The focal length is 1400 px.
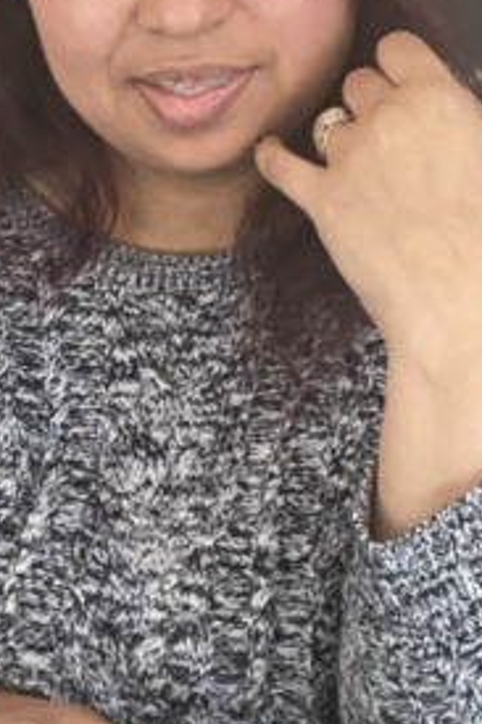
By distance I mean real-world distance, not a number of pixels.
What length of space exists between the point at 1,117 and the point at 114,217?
0.11m

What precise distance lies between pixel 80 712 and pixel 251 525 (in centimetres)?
17

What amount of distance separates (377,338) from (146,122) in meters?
0.20

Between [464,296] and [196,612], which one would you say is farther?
[196,612]

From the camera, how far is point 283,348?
915 millimetres

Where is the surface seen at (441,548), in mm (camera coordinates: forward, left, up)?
(709, -101, -95)

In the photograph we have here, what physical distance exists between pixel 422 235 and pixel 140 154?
244 millimetres

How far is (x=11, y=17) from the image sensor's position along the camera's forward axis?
976 millimetres

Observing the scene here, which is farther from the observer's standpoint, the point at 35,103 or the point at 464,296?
the point at 35,103

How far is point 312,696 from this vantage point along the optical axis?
2.99ft

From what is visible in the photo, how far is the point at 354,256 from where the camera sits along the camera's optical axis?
754mm

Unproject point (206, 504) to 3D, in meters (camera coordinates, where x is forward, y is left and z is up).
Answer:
(0.91, 0.02, -0.09)

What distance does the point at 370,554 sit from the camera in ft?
2.39

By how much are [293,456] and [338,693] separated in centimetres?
16

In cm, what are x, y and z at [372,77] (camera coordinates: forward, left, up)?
(81, -7, 16)

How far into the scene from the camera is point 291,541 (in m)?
0.90

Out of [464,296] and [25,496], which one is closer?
[464,296]

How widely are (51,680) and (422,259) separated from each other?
15.8 inches

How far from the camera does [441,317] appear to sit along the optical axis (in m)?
0.72

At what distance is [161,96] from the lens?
2.82 ft

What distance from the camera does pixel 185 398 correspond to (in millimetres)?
927
